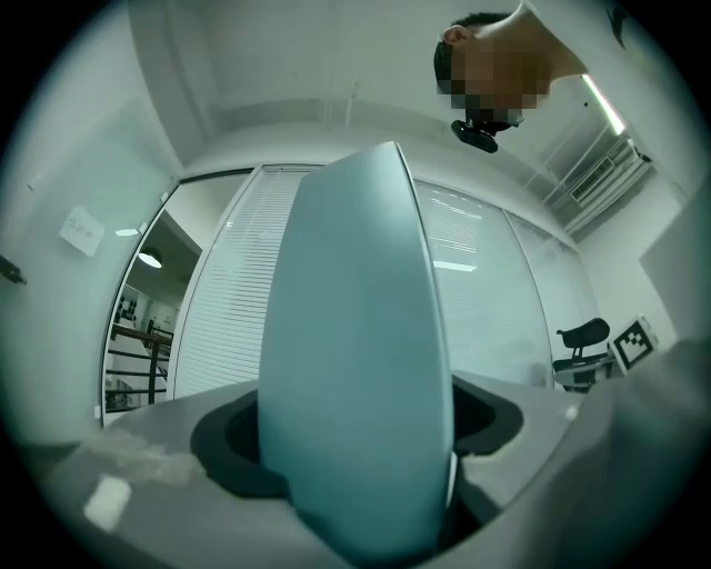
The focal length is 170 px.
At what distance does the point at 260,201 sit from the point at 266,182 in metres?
0.213

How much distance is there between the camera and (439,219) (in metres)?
0.981

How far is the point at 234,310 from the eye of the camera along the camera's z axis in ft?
2.027

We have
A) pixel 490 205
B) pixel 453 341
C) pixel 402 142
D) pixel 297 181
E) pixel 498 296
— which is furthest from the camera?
pixel 402 142

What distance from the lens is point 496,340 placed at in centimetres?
71.5

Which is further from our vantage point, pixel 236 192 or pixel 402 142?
pixel 402 142

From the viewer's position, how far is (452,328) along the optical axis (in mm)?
715

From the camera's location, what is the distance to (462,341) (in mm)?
695

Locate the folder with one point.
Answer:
(357,332)

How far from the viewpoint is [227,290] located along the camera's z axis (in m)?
0.643

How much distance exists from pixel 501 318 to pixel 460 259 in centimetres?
41.3

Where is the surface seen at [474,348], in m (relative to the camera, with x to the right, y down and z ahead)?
(0.559, 0.293, 0.689)

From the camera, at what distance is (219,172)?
0.968m

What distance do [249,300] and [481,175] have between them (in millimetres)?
2338

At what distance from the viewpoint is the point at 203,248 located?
28.05 inches

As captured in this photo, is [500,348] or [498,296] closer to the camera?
[500,348]

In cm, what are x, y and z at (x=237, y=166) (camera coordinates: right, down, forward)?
(-96.1, -96.2, 97.8)

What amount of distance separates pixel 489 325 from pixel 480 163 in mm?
2069
